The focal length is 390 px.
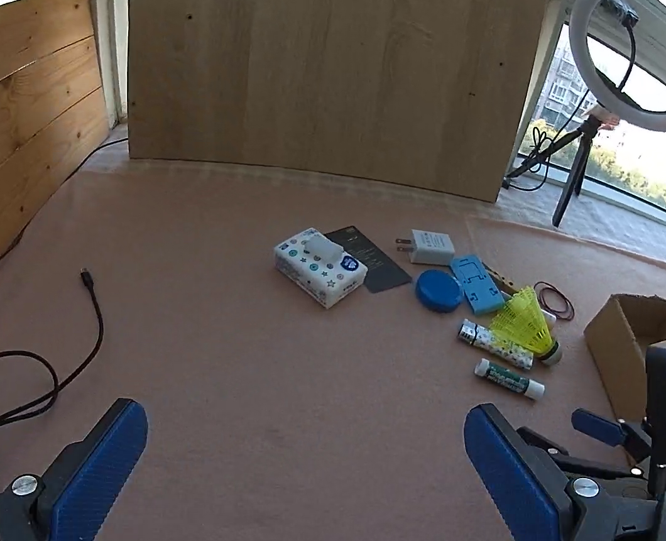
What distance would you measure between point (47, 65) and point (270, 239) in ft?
1.26

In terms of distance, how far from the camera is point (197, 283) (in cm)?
34.9

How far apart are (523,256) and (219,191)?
39.8 cm

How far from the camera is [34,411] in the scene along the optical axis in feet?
0.71

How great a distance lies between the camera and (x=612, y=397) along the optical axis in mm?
313

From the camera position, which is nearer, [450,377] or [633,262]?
[450,377]

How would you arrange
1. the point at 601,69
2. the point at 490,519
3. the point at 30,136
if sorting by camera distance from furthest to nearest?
the point at 601,69 > the point at 30,136 > the point at 490,519

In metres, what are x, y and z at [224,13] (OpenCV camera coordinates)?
(-0.131, -0.330, 0.399)

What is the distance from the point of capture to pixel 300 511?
22.1cm

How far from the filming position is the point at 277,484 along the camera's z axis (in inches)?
9.12

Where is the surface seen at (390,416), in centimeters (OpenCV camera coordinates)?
(4.6, 11.3, 28.4)

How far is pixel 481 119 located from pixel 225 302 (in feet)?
1.36

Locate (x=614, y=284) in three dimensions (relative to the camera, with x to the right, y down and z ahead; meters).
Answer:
(0.424, 0.015, 0.468)

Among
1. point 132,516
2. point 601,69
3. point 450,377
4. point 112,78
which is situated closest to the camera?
point 132,516

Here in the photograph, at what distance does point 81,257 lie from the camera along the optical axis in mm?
346

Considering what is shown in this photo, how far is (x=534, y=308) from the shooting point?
1.100 ft

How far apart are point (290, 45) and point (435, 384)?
422 millimetres

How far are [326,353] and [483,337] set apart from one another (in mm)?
150

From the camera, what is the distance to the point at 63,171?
431 mm

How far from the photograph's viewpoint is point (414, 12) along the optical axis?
1.328 ft

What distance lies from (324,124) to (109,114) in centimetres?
37.6

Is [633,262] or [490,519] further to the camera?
[633,262]

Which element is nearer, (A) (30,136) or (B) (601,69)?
(A) (30,136)
